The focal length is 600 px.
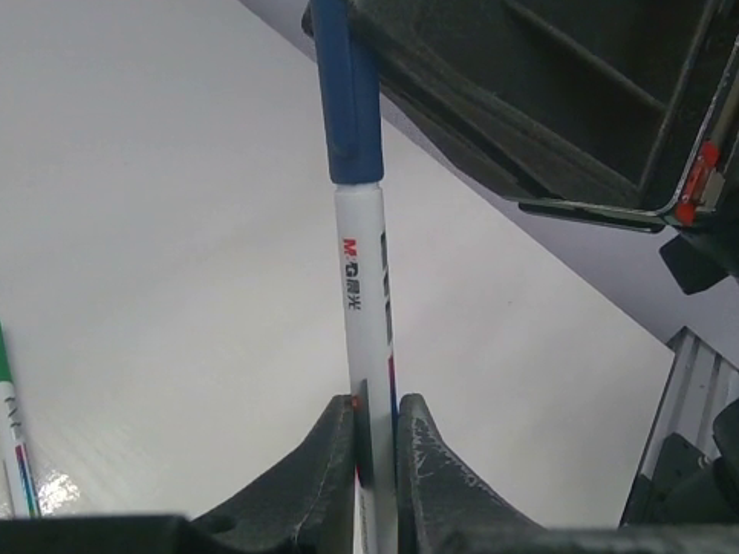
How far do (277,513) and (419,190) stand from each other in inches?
22.76

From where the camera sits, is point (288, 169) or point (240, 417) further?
point (288, 169)

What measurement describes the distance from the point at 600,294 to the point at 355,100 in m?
0.597

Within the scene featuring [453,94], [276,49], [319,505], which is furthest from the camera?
[276,49]

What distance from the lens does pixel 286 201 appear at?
20.68 inches

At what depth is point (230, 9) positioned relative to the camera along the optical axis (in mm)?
756

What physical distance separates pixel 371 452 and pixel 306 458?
35 mm

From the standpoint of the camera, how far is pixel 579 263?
701 millimetres

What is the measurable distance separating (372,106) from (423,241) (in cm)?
45.8

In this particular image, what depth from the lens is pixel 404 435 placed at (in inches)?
4.44

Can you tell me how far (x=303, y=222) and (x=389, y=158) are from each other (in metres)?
0.186

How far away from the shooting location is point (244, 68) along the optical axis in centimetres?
66.5

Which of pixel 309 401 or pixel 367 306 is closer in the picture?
pixel 367 306

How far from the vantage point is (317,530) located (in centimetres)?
7.4

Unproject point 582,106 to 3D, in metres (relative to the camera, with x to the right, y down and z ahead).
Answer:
(0.048, -0.039, 0.133)

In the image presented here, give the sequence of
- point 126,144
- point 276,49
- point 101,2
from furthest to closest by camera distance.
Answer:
point 276,49 → point 101,2 → point 126,144

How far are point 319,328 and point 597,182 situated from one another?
318 mm

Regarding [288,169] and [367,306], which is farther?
[288,169]

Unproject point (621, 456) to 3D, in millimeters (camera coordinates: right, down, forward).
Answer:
(209, 148, 470)

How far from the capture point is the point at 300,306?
0.440m

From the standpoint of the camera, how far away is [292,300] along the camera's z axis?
443mm

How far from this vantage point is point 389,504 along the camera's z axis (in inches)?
5.35

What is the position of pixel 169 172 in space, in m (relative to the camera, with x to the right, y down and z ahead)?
(-0.158, -0.083, 0.488)
